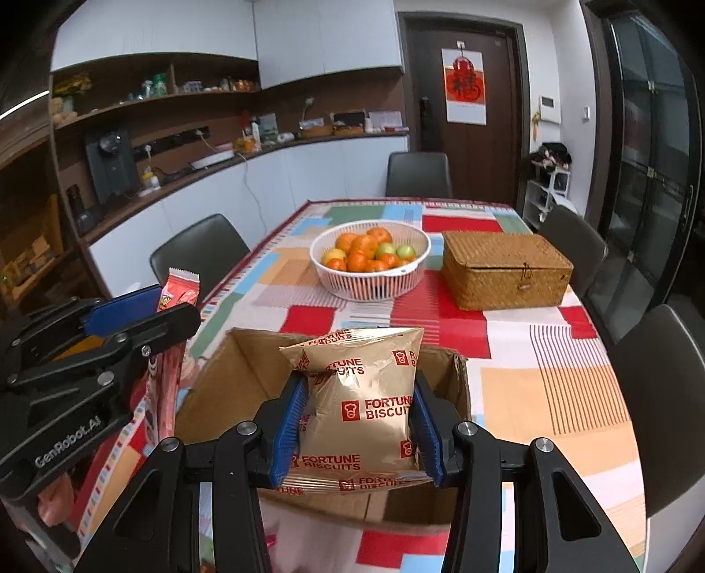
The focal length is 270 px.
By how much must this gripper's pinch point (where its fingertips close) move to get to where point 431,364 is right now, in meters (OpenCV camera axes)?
(0.065, 0.017, 0.101)

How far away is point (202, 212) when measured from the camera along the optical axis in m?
1.093

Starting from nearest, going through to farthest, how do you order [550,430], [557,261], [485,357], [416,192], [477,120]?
[550,430] → [485,357] → [557,261] → [416,192] → [477,120]

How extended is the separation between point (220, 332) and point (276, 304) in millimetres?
129

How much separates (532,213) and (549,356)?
1.926m

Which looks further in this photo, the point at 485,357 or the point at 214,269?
the point at 214,269

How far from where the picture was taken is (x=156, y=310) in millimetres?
132

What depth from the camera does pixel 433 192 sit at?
1.447 metres

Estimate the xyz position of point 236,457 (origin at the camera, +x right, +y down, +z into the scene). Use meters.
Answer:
(-0.033, 0.043, 0.061)

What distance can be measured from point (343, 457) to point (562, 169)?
2.200 m

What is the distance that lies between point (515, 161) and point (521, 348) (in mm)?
2156

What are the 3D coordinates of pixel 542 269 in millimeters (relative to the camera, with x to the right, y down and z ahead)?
(339, -62, 409)

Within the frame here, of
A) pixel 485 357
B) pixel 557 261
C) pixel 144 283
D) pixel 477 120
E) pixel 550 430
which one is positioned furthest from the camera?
pixel 477 120

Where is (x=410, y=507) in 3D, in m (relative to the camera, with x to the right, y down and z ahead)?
(0.057, 0.217, 0.227)

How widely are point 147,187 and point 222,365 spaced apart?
4.492 feet

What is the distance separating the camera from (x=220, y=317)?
524mm

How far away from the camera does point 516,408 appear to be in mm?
308

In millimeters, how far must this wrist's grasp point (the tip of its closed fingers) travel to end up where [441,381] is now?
142

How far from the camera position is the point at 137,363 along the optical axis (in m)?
0.077

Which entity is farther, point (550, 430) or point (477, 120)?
point (477, 120)

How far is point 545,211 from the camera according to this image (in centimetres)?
154.3

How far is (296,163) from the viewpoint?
5.870ft

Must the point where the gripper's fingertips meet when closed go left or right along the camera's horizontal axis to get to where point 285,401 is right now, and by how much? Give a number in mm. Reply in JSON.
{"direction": "left", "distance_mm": 26}

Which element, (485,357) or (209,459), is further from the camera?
(485,357)

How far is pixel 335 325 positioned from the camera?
479mm

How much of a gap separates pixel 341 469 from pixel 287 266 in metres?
0.635

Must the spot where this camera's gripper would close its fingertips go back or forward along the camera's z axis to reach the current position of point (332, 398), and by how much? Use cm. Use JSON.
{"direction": "back", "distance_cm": 4.3}
